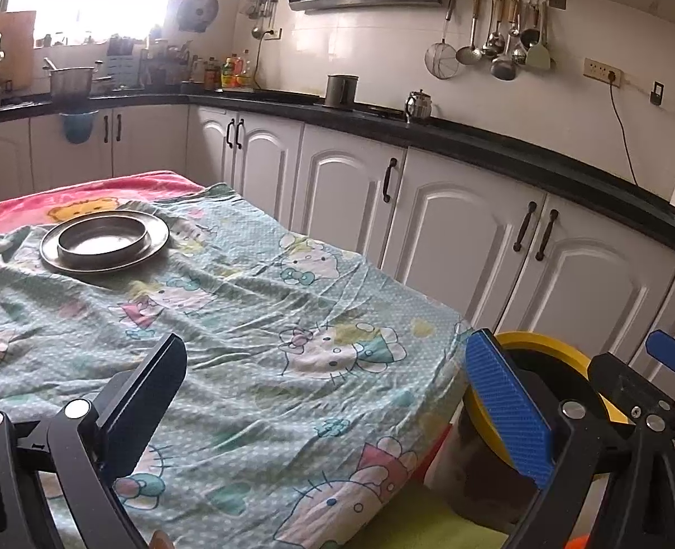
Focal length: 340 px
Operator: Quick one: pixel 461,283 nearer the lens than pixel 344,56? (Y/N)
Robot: Y
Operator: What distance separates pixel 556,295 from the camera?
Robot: Approximately 72.5 centimetres
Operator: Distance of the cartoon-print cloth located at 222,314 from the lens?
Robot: Approximately 35.0 centimetres
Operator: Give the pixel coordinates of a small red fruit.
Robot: Can't see any small red fruit
